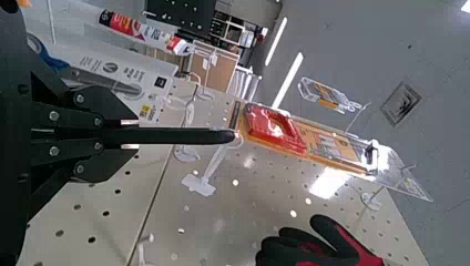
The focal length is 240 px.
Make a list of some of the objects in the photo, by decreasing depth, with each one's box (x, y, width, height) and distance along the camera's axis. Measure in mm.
- clear plastic package: [298, 76, 64, 38], 436 mm
- metal pegboard hook: [361, 164, 56, 48], 406 mm
- white red caulk tube: [69, 0, 126, 57], 395 mm
- blue handled scissors: [27, 33, 115, 62], 269 mm
- metal pegboard hook: [137, 234, 17, 32], 247 mm
- black red glove: [256, 215, 129, 51], 207 mm

